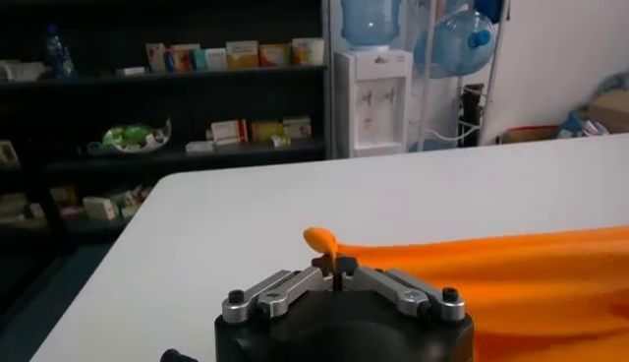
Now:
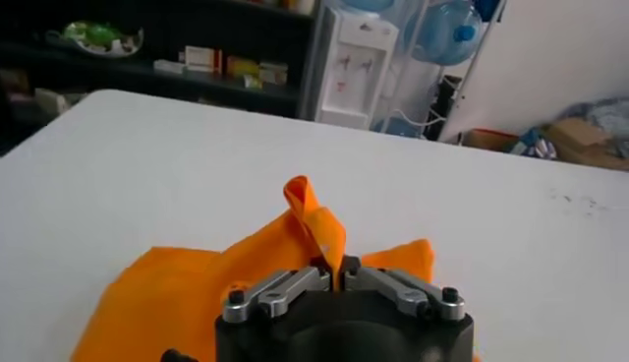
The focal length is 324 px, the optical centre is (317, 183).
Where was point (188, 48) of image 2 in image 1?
[213, 125]
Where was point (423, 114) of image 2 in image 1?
[453, 128]
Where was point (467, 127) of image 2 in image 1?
[502, 129]
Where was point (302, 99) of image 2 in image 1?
[330, 145]
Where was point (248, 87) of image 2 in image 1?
[277, 146]
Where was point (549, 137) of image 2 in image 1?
[594, 116]
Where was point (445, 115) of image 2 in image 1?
[478, 123]
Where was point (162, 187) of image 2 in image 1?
[269, 260]
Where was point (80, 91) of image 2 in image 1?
[122, 191]
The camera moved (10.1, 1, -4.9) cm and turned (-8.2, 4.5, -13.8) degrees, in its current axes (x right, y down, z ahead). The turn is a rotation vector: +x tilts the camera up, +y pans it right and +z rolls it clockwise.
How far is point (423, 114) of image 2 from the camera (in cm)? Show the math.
In image 1: (453, 128)
Lens distortion: small
Without the rotation = (453, 128) rotated by (8.2, -4.5, 13.8) degrees = (442, 113)
Parallax in x = 442 − 423 = 19 px
Pixels from centre = 442 − 317 = 125 px
Depth = (focal length × move right − pixels from centre × move ahead) / parallax = (324 × 10.1 − 125 × (-4.9)) / 19 = (3272.4 − (-612.5)) / 19 = 3884.9 / 19 = 204.5 cm
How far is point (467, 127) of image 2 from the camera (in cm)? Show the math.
In image 1: (502, 129)
Lens distortion: small
Without the rotation = (502, 129) rotated by (8.2, -4.5, 13.8) degrees = (486, 126)
Parallax in x = 486 − 467 = 19 px
Pixels from centre = 486 − 317 = 169 px
Depth = (focal length × move right − pixels from centre × move ahead) / parallax = (324 × 10.1 − 169 × (-4.9)) / 19 = (3272.4 − (-828.1)) / 19 = 4100.5 / 19 = 215.8 cm
